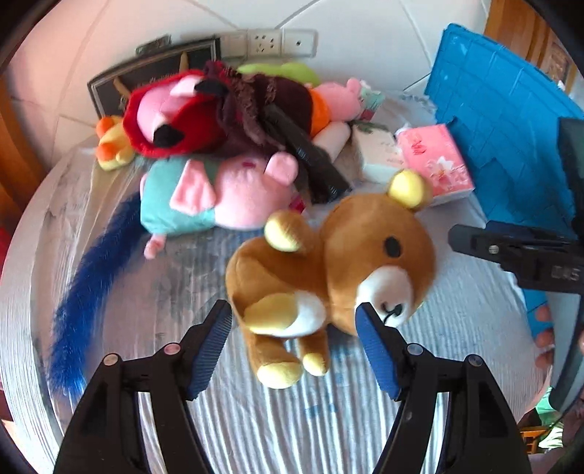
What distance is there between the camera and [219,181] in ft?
0.660

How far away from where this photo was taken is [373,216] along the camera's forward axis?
16.7cm

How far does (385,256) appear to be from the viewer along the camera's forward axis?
0.153 m

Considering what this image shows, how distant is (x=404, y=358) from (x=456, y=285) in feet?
0.842

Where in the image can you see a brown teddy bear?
(329,266)

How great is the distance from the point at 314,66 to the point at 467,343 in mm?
660

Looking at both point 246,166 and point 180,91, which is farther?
point 246,166

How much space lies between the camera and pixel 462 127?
0.930ft

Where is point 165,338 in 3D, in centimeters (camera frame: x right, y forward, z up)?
(-12.5, 18.0, -9.9)

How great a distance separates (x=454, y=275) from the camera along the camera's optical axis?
0.830ft

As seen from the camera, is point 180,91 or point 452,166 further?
point 452,166

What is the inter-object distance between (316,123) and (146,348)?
1.186 feet

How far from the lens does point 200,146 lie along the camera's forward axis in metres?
0.201

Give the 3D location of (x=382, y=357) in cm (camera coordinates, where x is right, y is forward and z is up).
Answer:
(3.5, 7.4, -4.7)

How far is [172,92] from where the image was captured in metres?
0.155

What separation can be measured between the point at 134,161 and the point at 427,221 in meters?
0.491

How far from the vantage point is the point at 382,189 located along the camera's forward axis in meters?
0.302

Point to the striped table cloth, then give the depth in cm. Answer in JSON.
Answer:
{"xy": [292, 420], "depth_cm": 15.0}

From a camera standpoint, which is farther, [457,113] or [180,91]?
[457,113]
